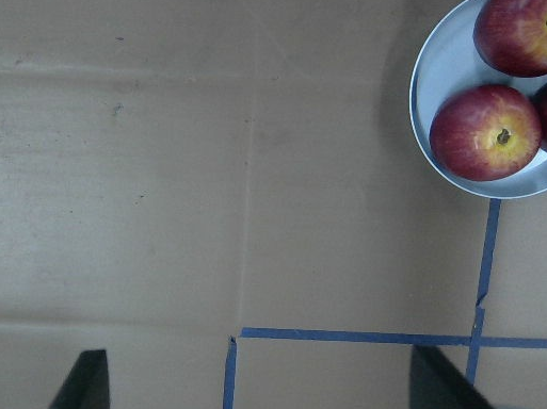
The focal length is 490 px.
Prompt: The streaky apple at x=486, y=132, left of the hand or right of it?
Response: right

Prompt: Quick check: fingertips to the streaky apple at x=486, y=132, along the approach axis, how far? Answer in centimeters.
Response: 22.9 centimeters

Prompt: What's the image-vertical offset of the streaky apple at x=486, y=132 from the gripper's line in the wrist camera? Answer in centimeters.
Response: up by 7.5 centimeters

